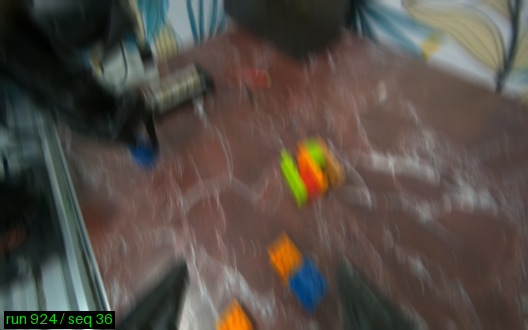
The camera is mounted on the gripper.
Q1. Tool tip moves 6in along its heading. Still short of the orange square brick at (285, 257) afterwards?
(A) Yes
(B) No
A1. B

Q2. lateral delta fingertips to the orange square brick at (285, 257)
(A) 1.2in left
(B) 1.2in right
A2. B

